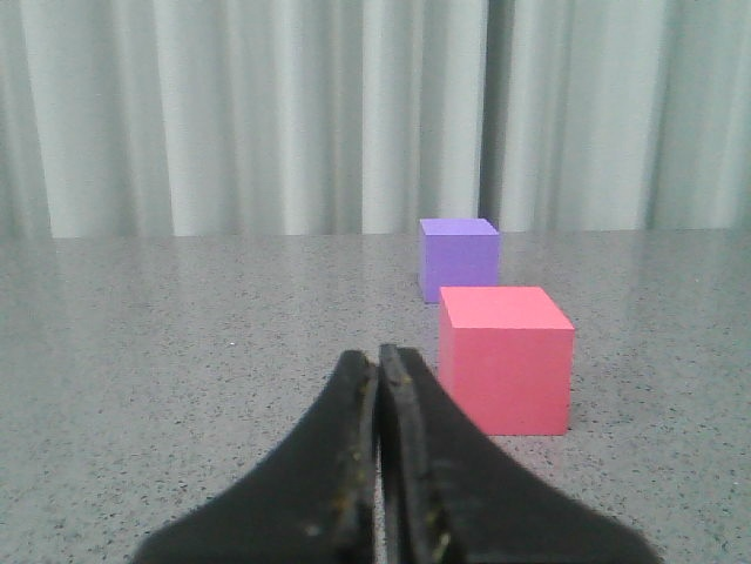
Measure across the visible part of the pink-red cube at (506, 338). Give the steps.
Physical size ≈ 8.1 cm
Edge pixels: (506, 287), (506, 434)
Size in the image = 434 - 287 = 147 px
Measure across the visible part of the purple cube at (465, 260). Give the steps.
Physical size ≈ 6.4 cm
Edge pixels: (421, 260), (498, 260)
Size in the image = 498 - 421 = 77 px
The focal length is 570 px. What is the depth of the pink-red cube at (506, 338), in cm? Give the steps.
Depth = focal length * physical size / size in the image = 570 * 8.1 / 147 = 31.4 cm
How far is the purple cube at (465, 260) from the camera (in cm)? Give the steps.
Depth = focal length * physical size / size in the image = 570 * 6.4 / 77 = 47.4 cm
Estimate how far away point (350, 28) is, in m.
0.674
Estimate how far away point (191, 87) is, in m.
0.671
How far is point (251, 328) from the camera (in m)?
0.439
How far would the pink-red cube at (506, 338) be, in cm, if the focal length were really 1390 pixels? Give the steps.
Depth = focal length * physical size / size in the image = 1390 * 8.1 / 147 = 76.6 cm
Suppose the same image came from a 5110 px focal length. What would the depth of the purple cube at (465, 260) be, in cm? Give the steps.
Depth = focal length * physical size / size in the image = 5110 * 6.4 / 77 = 424.7 cm
